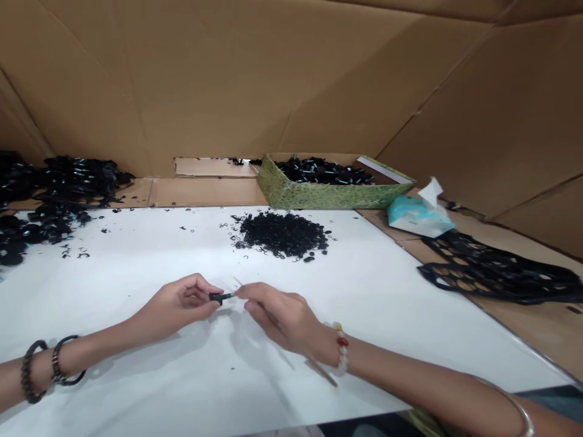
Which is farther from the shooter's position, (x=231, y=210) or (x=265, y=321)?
(x=231, y=210)

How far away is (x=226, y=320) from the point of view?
253 millimetres

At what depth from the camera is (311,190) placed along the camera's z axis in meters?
0.472

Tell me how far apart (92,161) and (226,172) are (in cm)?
38.5

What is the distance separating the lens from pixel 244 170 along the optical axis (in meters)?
0.669

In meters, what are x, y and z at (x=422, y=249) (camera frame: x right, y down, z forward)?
(0.252, 0.087, 0.542)

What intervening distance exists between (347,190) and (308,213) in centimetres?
10.7

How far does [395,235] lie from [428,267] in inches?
4.14

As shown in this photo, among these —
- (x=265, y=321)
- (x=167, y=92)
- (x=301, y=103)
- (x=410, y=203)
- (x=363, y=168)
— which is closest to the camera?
(x=265, y=321)

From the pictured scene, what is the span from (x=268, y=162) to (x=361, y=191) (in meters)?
0.233

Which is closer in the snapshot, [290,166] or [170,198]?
[170,198]

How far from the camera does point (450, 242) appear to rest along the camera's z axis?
1.905ft

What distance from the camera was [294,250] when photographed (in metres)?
0.402

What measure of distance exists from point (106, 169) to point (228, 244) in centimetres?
37.9

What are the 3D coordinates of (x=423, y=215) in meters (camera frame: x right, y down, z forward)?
(0.258, -0.008, 0.553)

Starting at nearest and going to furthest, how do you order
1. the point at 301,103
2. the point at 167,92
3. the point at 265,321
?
the point at 265,321 → the point at 167,92 → the point at 301,103

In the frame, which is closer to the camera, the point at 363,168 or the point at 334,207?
the point at 334,207

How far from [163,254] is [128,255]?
0.063 m

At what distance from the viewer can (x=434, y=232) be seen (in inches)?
22.19

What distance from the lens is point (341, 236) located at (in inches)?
19.65

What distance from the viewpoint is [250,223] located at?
1.377 ft

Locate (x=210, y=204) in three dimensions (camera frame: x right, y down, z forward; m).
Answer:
(-0.194, -0.048, 0.448)

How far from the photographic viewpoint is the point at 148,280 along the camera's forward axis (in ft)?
0.810
